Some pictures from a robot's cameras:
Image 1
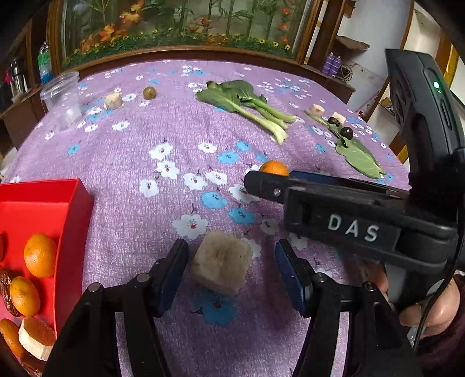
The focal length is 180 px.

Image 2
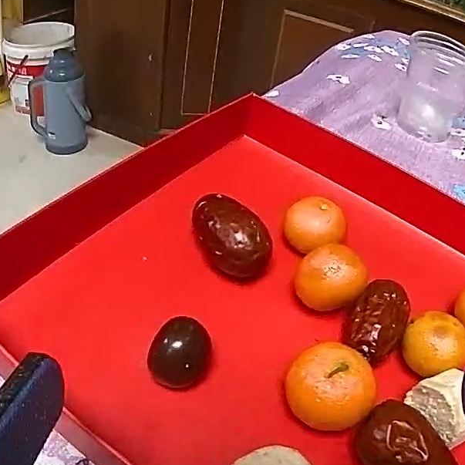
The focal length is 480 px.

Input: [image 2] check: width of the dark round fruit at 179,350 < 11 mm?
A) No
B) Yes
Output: A) No
